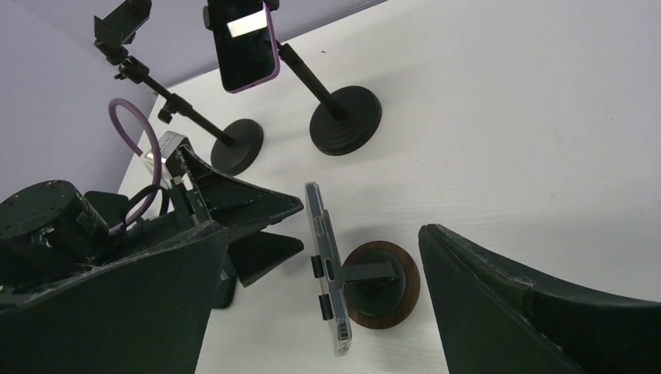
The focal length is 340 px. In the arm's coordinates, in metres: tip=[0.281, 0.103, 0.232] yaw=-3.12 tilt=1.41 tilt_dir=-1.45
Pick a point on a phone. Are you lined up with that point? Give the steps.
Phone: pixel (237, 19)
Going straight down, the gripper lands at: (447, 304)
Offset right in the picture ~ -0.115 m
Offset up in the picture ~ 0.256 m
Picture right, in the arm's axes = (cos(yaw), sin(yaw)) = (cos(-3.12), sin(-3.12)) = (-1.000, -0.022)
Picture up, in the arm's axes = (-sin(yaw), cos(yaw)) = (0.022, -1.000)
Move = offset right * picture right + offset up * picture up = -0.115 * (-1.000, -0.022) + 0.256 * (0.022, -1.000) = (0.121, -0.253) m
Goal = tip + move = (0.281, 0.103) + (0.121, -0.253) = (0.402, -0.150) m
Length of the move = sqrt(0.121**2 + (-0.253)**2) = 0.280 m
Lined up (within 0.02 m)? 0.280 >= 0.02, so no
